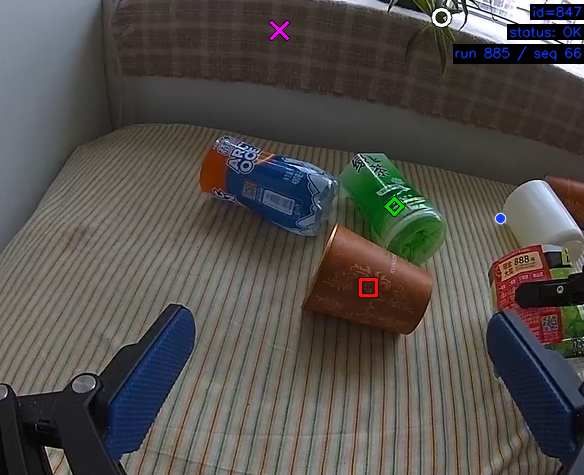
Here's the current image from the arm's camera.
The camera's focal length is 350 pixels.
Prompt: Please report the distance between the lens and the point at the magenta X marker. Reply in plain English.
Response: It's 40.8 cm away.

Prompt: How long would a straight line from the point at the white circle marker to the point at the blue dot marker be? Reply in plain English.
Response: Estimated: 26.5 cm.

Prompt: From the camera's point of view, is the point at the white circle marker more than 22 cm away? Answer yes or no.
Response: yes

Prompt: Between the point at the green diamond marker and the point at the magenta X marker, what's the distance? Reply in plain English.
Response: Best guess: 29.1 cm.

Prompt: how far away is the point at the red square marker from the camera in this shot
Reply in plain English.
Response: It's about 23.7 cm away.

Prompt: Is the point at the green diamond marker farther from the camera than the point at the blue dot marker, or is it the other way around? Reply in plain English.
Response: The point at the blue dot marker, by depth.

